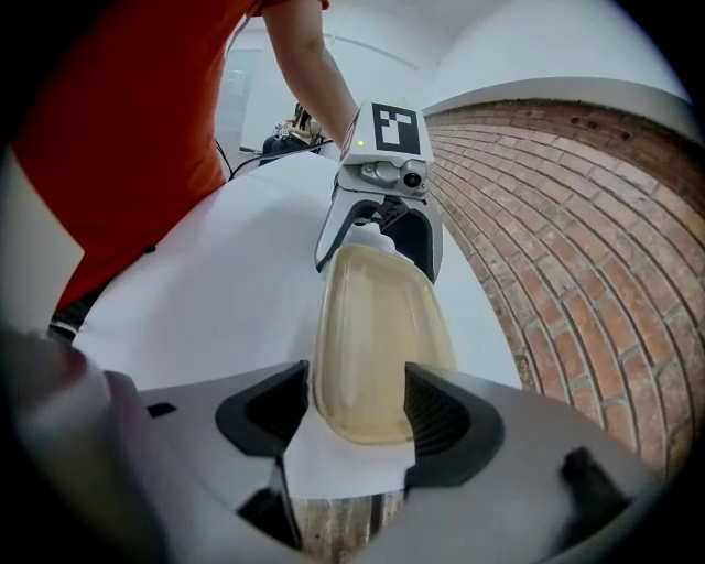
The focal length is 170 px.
Input: what is distance of point [208, 357] to the camera
Don't use digits.
Output: Ten centimetres
Input: how far between point [292, 177] and point [317, 308]
Don't use digits.
Output: Thirty-four centimetres
Input: Hey, which is nearer the camera, point [390, 201] or point [331, 185]?
Output: Point [390, 201]
Input: Of point [317, 308] and point [459, 148], which one is farther from the camera?
Output: Point [459, 148]
